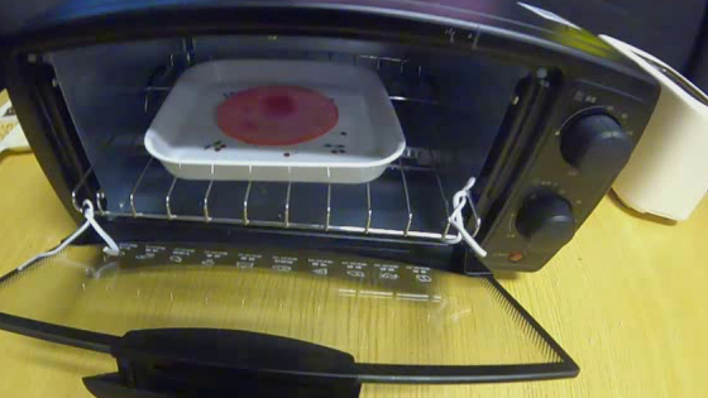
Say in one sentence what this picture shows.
A black toaster oven with its glass door open sits on a light wooden surface, with a white tray on the wire rack inside.
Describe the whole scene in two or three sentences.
An open black toaster oven stands on a yellowish wood-grain surface, with two dark knobs on its right side and white ties at the two front corners of its wire rack. Inside, a white tray with a round red design rests on the rack. Part of a white object is visible to the right of the oven, and the dark gripper shows at the bottom edge.
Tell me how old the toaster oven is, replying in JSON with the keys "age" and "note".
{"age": null, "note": "The toaster oven's age can't be told from the photo."}
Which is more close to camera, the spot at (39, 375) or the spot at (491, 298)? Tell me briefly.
The spot at (39, 375) is closer to the camera.
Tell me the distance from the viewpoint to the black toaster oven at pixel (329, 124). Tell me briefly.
Around 27.1 cm.
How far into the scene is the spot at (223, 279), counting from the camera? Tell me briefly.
About 23.8 cm.
